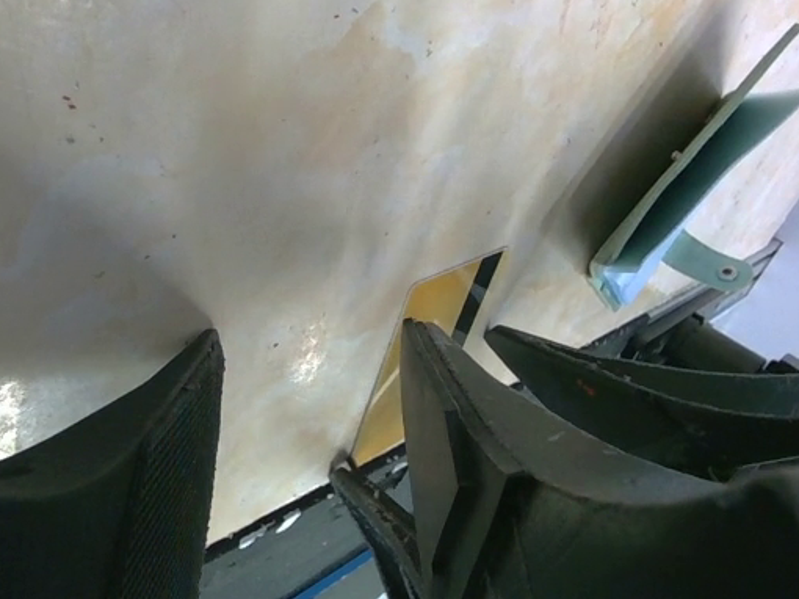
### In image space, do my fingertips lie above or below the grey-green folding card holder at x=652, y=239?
below

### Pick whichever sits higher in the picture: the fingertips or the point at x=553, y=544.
the fingertips

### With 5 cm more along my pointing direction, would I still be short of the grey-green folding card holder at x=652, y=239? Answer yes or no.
yes

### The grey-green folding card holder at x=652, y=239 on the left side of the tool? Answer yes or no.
no

